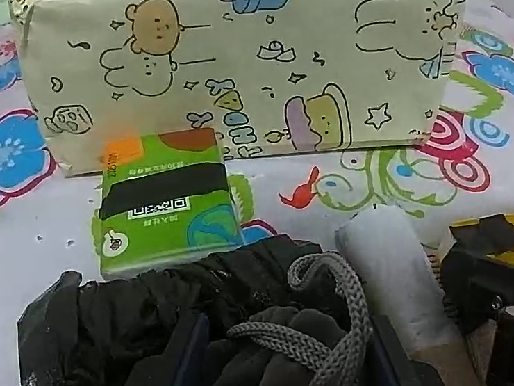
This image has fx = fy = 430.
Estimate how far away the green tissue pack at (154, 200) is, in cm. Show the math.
True size ≈ 5.3 cm
Edge pixels: (96, 213), (229, 185)
Apparent size = √((229 − 96)² + (213 − 185)²) = 136 px
Depth = focal length × true size / apparent size = 430 × 5.3 / 136 = 16.8 cm
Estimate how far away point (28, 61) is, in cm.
14.0
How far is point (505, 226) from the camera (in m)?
0.154
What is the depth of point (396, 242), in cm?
16.1
